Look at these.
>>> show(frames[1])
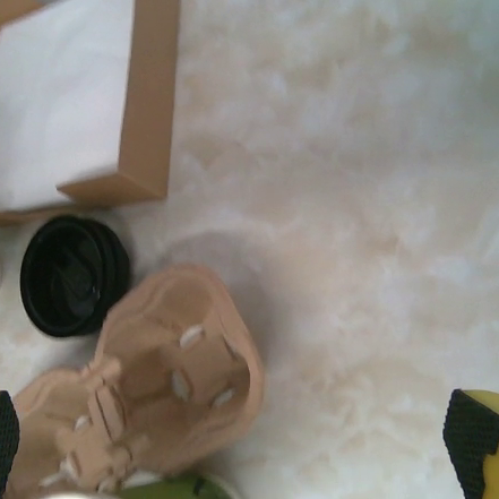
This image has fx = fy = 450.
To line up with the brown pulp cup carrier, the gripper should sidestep left.
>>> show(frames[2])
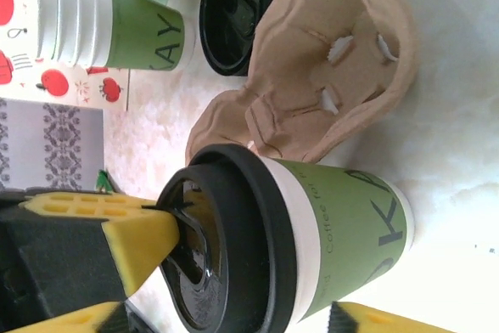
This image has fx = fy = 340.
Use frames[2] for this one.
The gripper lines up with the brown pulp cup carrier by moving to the right.
